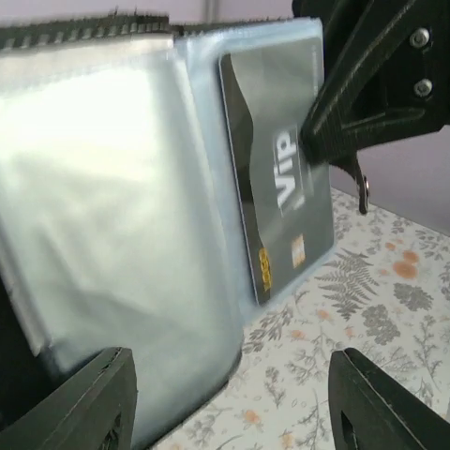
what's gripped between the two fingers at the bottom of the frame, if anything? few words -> Nothing, as far as visible
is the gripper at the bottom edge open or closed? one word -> Open
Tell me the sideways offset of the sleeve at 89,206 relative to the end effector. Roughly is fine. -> left 0.03m
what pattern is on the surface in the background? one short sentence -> It has a pattern of grey and orange flowers and leaves on a pale background.
